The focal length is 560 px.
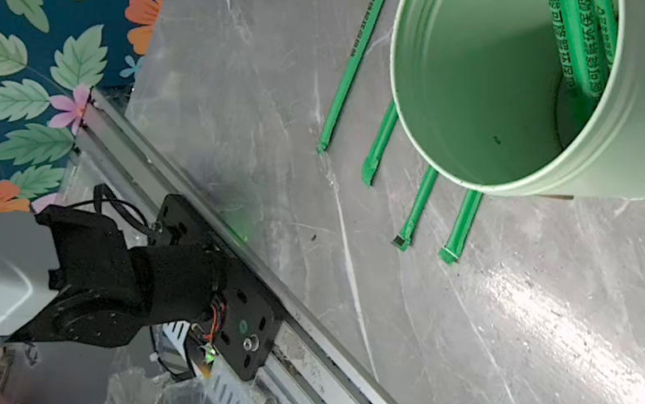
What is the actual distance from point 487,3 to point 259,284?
0.36m

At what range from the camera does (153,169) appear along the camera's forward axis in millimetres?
701

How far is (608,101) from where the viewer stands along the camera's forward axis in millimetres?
157

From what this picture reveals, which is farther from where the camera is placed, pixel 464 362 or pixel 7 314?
pixel 7 314

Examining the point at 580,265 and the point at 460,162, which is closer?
the point at 460,162

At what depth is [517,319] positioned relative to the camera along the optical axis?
35.2cm

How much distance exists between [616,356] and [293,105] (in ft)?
1.13

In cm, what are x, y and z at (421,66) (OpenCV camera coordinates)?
(4.1, -5.4, 23.8)

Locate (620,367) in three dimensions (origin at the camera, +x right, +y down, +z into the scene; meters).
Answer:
(0.169, 0.092, 0.297)

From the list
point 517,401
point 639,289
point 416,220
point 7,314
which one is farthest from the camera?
point 7,314

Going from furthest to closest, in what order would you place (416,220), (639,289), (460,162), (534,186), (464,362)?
(416,220) > (464,362) > (639,289) > (460,162) > (534,186)

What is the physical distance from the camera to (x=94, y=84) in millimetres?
814

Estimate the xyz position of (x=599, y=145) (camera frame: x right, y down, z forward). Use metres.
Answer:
(0.092, -0.017, 0.172)

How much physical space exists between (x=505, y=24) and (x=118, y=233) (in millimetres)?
376

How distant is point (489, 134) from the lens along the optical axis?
0.865ft

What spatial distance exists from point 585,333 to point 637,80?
19.3cm

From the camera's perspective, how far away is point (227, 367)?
1.896ft

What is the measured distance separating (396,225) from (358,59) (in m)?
0.13

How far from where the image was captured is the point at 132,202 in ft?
2.39

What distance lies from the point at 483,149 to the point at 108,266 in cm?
34.3

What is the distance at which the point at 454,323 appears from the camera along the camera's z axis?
39.1 centimetres

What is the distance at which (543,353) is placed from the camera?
1.103 feet

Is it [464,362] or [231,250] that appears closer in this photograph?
[464,362]
